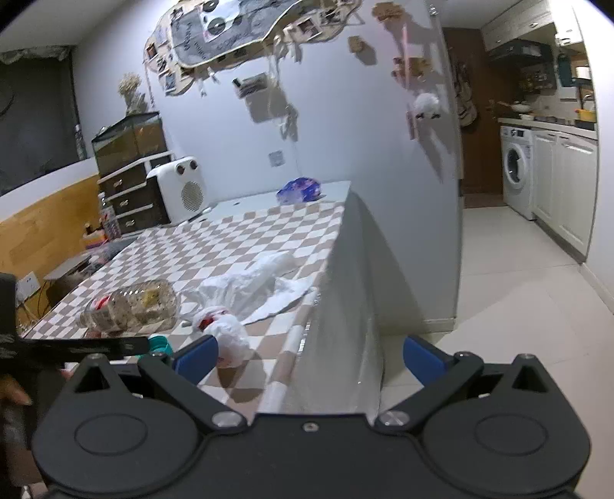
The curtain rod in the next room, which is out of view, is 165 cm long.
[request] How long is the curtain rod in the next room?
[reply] The curtain rod is 165 cm long.
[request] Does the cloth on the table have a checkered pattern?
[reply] Yes, it does.
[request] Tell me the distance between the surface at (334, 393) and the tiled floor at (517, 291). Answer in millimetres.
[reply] approx. 1445 millimeters
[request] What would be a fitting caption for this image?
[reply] Robot gripper beside a checkered table
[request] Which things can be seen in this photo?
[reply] A table with a checkered cloth, a clear plastic jar or bottle on its side, crumpled white plastic, a white speaker-like box, wall decorations, a washing machine, white cabinets and a black gripper.
